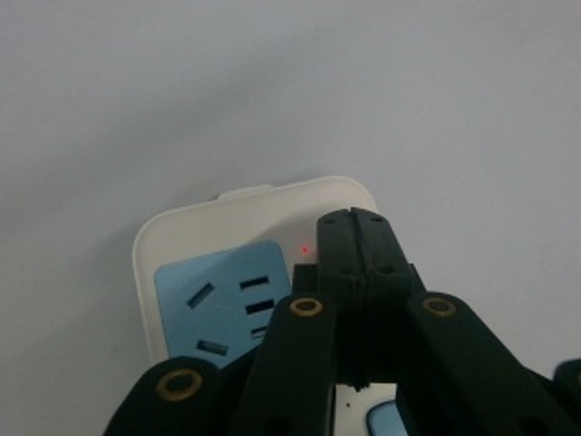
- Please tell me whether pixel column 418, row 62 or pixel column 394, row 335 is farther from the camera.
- pixel column 418, row 62
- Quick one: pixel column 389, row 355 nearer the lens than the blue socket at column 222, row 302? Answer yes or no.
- yes
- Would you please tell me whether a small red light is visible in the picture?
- Yes, there is.
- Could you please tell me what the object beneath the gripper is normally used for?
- Plugging in electrical devices
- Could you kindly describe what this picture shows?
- A dark robotic gripper is positioned over a white power strip with a blue socket panel and a small glowing red light, resting on a plain pale surface.
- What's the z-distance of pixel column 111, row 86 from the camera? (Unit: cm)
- 14.7cm
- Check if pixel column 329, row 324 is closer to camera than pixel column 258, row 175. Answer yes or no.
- yes
